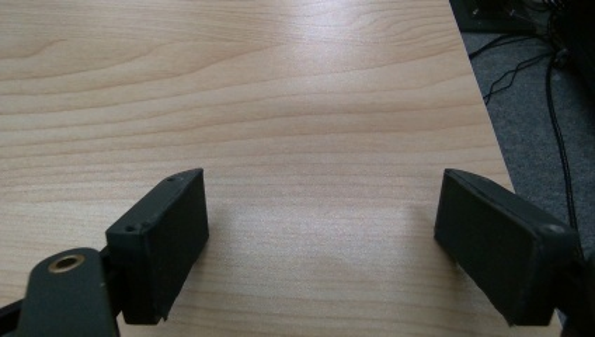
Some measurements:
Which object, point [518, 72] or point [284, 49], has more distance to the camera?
Point [518, 72]
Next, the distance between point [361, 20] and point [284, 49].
1.8 inches
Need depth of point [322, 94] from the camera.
5.3 inches
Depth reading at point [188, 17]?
6.3 inches
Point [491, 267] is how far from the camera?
2.7 inches
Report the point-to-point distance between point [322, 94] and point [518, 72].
55.9 inches
